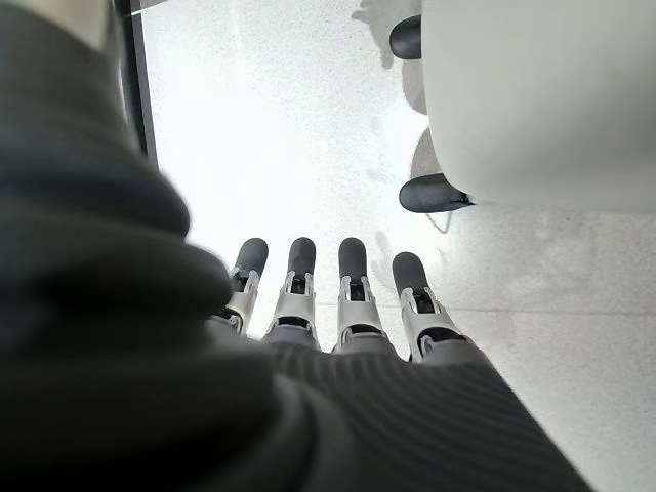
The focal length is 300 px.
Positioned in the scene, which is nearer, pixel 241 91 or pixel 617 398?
pixel 617 398

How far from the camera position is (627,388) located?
18.39 inches

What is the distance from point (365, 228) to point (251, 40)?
1.480ft

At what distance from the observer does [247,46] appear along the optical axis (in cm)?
62.8

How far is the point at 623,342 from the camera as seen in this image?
1.520 feet

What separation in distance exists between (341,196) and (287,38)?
0.329 meters

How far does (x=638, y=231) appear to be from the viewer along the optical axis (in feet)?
1.457

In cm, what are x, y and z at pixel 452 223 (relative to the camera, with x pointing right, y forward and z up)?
(25.9, 52.7, 4.4)

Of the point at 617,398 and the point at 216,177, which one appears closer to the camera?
the point at 617,398

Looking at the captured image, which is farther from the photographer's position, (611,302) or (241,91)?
(241,91)

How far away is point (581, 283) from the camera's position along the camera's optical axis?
1.554 feet

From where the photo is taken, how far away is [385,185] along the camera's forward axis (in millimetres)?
563

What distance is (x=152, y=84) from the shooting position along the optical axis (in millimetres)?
715

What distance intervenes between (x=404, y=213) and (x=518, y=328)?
269 millimetres

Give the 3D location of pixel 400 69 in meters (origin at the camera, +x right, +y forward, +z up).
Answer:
(0.172, 0.535, 0.317)

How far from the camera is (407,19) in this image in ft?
1.668

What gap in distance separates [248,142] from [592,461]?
0.860m

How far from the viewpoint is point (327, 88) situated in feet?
1.918

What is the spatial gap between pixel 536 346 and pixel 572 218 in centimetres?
21.5

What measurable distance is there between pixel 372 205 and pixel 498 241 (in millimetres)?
217

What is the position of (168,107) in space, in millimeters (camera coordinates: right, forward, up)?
(-314, 711, 333)
